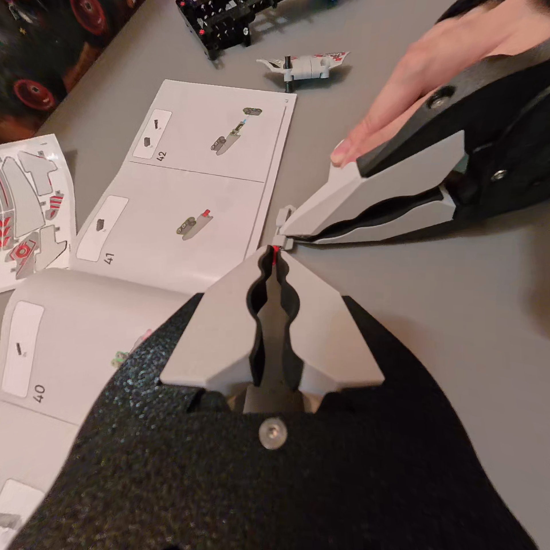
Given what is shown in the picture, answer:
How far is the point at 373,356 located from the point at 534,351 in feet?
0.479

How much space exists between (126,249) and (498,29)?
22.5 centimetres

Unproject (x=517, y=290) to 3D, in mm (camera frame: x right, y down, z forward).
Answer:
(159, 10, 152)

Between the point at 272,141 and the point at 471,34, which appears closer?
the point at 471,34

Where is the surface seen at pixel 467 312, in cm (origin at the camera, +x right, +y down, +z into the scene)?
(12.4, 2.4, 14.9)

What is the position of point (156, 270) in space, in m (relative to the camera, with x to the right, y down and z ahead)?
(-0.081, -0.003, 0.158)

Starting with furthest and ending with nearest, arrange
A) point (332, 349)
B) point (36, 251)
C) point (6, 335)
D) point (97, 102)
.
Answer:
1. point (97, 102)
2. point (36, 251)
3. point (6, 335)
4. point (332, 349)

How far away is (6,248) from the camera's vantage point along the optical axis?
17.0 centimetres

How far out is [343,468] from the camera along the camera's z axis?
45mm

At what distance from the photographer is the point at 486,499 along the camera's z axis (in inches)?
1.74

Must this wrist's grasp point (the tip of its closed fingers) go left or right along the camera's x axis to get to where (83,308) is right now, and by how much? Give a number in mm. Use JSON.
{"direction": "left", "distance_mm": 109}

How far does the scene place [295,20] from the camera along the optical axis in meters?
0.241

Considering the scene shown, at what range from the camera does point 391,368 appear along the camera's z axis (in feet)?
0.222

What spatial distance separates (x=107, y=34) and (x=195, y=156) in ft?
0.600

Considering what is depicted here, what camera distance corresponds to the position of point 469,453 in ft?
0.165

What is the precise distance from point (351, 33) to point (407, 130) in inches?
9.06

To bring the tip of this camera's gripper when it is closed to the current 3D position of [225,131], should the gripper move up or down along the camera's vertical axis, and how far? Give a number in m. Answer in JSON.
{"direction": "up", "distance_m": 0.109}

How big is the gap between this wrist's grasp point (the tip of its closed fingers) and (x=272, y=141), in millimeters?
106

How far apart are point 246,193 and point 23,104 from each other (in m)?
0.201

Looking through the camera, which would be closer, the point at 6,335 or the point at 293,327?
the point at 293,327

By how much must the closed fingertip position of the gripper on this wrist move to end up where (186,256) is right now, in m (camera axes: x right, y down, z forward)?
(-0.062, 0.002, 0.008)

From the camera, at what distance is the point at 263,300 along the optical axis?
10.8cm

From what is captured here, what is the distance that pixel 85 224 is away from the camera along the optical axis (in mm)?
168

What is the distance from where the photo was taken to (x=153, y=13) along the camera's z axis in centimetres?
25.1

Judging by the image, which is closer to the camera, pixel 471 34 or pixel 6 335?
pixel 471 34

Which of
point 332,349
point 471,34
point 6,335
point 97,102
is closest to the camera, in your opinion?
point 332,349

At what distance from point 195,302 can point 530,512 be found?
0.197 metres
